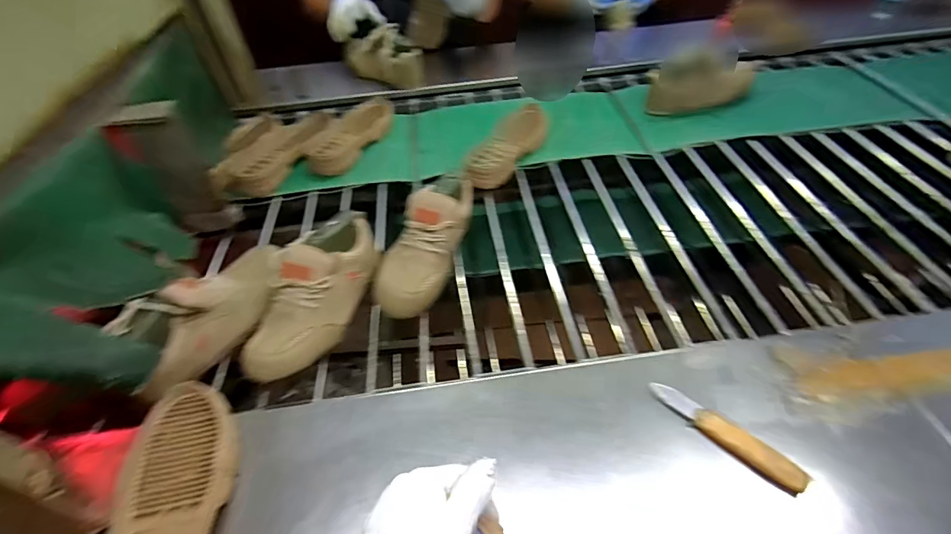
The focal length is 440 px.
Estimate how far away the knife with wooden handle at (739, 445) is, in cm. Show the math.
Opposite edges: (649, 384), (807, 488)
Real size parallel to the image plane ~ 20.1 cm
Apparent size = sqrt((807 - 649)**2 + (488 - 384)**2) = 189 px
Depth = focal length * real size / apparent size = 440 * 20.1 / 189 = 46.8 cm
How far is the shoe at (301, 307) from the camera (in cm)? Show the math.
Opposite edges: (349, 211), (273, 382)
Real size parallel to the image plane ~ 26.3 cm
Apparent size = sqrt((349 - 273)**2 + (382 - 211)**2) = 187 px
Depth = focal length * real size / apparent size = 440 * 26.3 / 187 = 61.9 cm
